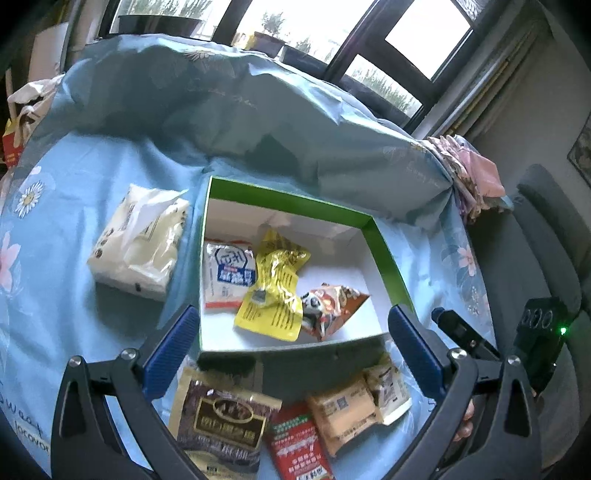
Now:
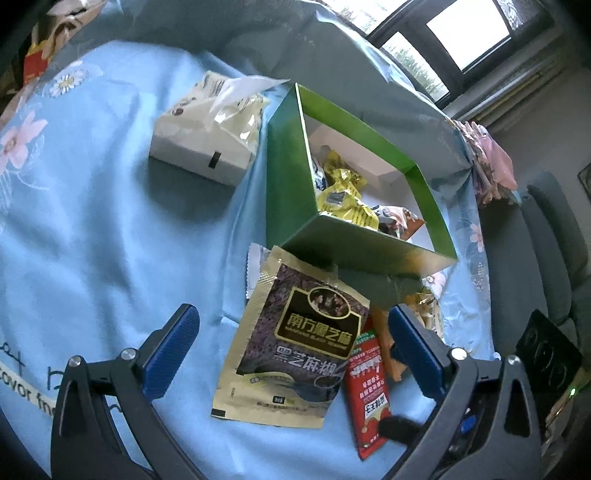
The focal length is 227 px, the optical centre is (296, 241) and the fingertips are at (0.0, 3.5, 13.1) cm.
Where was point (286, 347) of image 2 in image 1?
[205, 437]
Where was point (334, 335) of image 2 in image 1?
[240, 433]
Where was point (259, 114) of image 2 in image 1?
[181, 220]
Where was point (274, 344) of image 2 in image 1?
[195, 435]
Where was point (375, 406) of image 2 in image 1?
[310, 477]
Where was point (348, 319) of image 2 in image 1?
[250, 422]
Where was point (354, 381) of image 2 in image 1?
[282, 459]
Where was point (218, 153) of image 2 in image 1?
[138, 283]
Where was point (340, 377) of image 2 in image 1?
[254, 460]
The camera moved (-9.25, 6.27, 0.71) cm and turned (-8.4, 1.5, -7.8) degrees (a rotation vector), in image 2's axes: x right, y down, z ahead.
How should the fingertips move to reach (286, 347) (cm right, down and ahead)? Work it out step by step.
In image 1: (205, 437)
Lens distortion: too large to triangulate
Depth by eye: about 13.3 cm
Right of the camera: about -0.6 cm
Down from the camera: about 6.7 cm
Offset = (right, down, depth) - fingertips = (-0.6, 6.7, 13.3) - (0.0, 3.5, 13.1) = (-0.6, 3.2, 0.2) cm
If I closed now, would that point be between the fingertips? no
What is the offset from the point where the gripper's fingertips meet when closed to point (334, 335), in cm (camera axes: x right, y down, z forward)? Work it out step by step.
In image 1: (240, 433)
Lens distortion: too large to triangulate
Depth by eye: about 13.9 cm
Right of the camera: about 2.5 cm
Down from the camera: about 6.2 cm
Offset = (right, down, depth) - fingertips = (2.5, 6.2, 13.9) - (0.0, 3.5, 13.1) = (2.5, 2.7, 0.8) cm
If I closed now, would that point be between the fingertips? no
